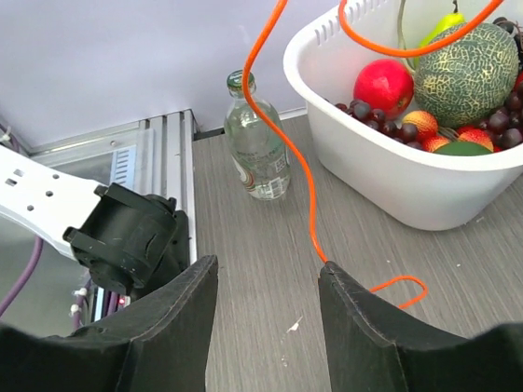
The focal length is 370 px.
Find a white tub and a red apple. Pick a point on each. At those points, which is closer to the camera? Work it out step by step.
White tub: pixel (431, 191), depth ≈ 33.3 cm
Red apple: pixel (385, 83), depth ≈ 46.3 cm
Compare the depths: 33.3 < 46.3
Answer: white tub
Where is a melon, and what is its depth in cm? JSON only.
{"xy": [465, 79], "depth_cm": 40.1}
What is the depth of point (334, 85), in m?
0.482
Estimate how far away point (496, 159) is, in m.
0.279
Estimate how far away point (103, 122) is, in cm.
60.2
